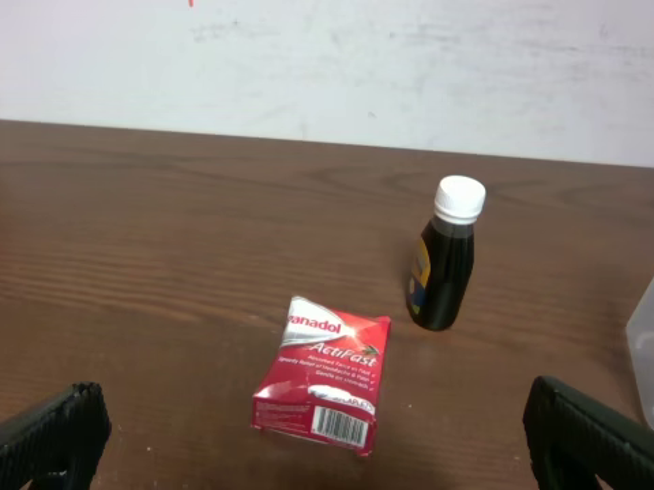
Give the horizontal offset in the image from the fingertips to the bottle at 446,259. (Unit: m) Laterally, the bottle at 446,259 lies away from the gripper tips by 0.092 meters to the right.
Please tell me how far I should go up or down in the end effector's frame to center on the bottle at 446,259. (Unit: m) The TCP, moving up or down in the gripper's frame to center on the bottle at 446,259, needs to go 0.063 meters down.
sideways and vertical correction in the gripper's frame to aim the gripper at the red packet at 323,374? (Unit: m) To center the red packet at 323,374 on the tool axis, the gripper moves 0.011 meters to the right and 0.102 meters down.
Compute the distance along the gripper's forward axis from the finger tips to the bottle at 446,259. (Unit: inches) The approach-axis offset between the TCP and the bottle at 446,259 is 7.3 inches.
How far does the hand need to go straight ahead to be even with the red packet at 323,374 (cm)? The red packet at 323,374 lies ahead of the gripper tips, along the gripper axis, by 12.1 centimeters.
